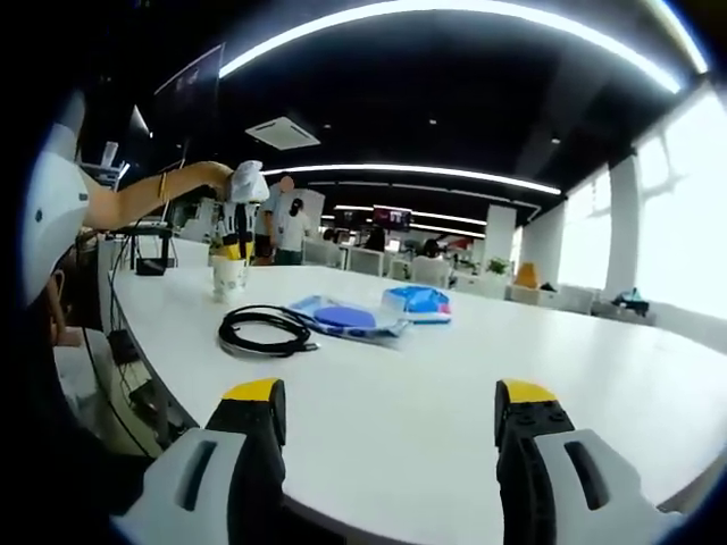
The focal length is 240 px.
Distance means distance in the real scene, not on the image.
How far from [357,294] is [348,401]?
0.554m

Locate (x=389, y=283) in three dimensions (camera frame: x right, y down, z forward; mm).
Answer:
(30, 33, 1167)

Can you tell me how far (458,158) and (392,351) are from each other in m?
4.045

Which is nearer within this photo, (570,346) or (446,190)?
(570,346)

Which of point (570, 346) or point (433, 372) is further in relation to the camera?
point (570, 346)

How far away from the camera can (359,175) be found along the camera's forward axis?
15.302 feet

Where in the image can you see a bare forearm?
(148, 195)

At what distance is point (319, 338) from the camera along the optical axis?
0.332 meters

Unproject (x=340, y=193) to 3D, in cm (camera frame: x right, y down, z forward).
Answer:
(-94.3, -183.0, 501.1)

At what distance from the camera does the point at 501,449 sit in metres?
0.067

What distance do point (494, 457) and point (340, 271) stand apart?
4.204ft

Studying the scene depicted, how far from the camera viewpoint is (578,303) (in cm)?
195.7

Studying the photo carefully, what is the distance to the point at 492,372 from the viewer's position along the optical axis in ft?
0.949

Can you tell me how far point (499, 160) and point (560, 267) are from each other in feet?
6.504

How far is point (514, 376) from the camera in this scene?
0.279 metres

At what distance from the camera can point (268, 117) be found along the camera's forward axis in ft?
8.832

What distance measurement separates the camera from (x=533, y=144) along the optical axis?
8.463ft

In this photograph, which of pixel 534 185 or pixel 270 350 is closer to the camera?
pixel 270 350
